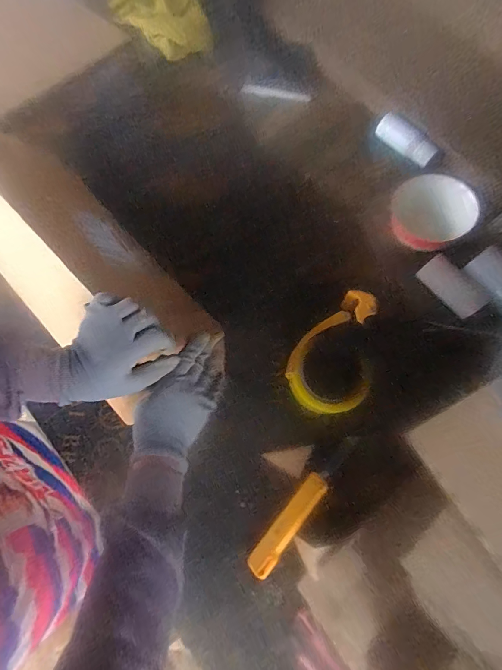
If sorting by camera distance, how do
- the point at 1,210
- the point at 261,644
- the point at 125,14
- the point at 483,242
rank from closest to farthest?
the point at 261,644, the point at 1,210, the point at 483,242, the point at 125,14

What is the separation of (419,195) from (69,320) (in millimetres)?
638

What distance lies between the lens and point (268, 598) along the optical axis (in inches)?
16.89

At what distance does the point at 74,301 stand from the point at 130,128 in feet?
1.47

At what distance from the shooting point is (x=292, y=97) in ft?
2.28

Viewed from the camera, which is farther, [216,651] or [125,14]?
[125,14]

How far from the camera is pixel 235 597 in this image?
436mm

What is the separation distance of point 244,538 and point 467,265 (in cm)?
53.1

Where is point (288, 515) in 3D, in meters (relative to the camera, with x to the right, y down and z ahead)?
(0.052, 0.246, 0.453)

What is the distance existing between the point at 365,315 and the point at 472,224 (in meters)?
0.24

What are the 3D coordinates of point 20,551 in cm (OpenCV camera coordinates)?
(-28.4, 26.7, 40.9)

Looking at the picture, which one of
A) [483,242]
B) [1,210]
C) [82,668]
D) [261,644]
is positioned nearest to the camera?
[82,668]

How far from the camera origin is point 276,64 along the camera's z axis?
0.67 m

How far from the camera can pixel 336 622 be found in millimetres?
400

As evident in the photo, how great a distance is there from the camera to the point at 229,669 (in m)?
0.41

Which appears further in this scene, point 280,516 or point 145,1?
point 145,1

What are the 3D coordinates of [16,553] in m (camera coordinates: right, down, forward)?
(-0.285, 0.265, 0.404)

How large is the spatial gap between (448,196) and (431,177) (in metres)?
0.04

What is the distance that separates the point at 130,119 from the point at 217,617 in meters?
0.92

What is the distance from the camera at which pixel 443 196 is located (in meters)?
0.55

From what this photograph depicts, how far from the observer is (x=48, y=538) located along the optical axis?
0.48 metres

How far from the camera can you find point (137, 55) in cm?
68.9

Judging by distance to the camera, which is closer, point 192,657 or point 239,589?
point 239,589
